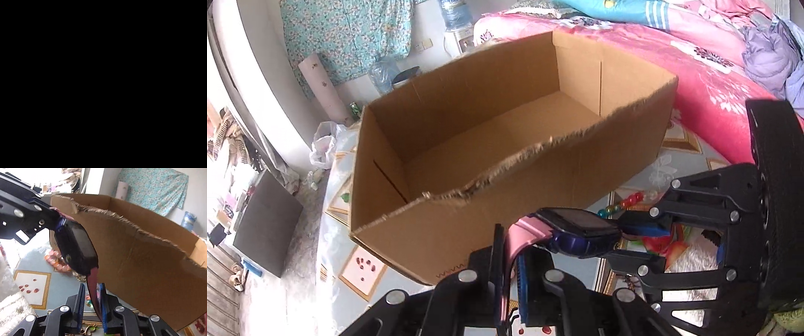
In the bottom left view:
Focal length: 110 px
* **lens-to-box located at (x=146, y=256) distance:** 12 centimeters
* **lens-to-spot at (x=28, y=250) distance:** 19 centimeters
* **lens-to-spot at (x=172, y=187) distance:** 154 centimeters
